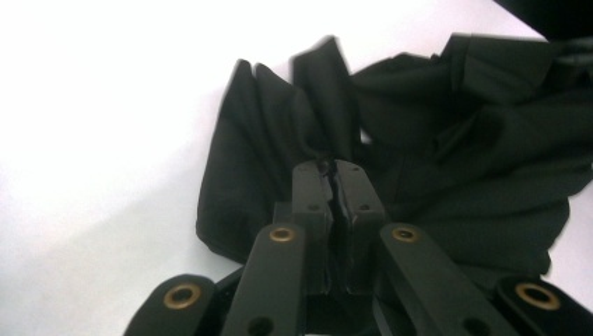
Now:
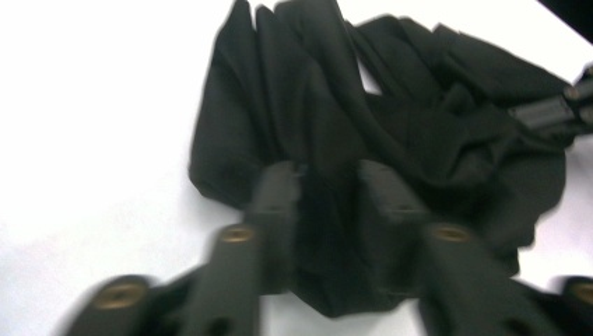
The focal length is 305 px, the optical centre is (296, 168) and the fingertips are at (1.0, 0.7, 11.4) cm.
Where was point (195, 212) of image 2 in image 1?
[203, 267]
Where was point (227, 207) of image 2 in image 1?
[232, 262]
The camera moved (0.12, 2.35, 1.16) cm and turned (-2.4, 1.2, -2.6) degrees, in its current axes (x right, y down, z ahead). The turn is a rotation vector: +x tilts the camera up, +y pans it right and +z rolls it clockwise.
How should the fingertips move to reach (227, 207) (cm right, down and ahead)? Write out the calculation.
Same point in image 1: (232, 262)
Lens distortion: small
Corrected for the turn = (232, 262) rotated by (2.4, -1.2, 2.6) degrees = (222, 245)
Parallax in y = 245 - 207 = 38 px
Pixels from centre = 245 - 168 = 77 px
Depth = (focal length * move down - pixels from centre * move ahead) / parallax = (305 * 2.35 - 77 * 1.16) / 38 = (716.75 - 89.32) / 38 = 627.43 / 38 = 16.5 cm
Right of the camera = (x - centre x) * depth / focal length = (227 - 296) * 16.5 / 305 = -3.7 cm
Down from the camera = (y - centre y) * depth / focal length = (207 - 168) * 16.5 / 305 = 2.1 cm
From the fingertips = (right, down, depth) - fingertips = (-3.7, 2.1, 16.5) - (1.0, 0.7, 11.4) = (-4.7, 1.4, 5.1) cm
Between the fingers? no
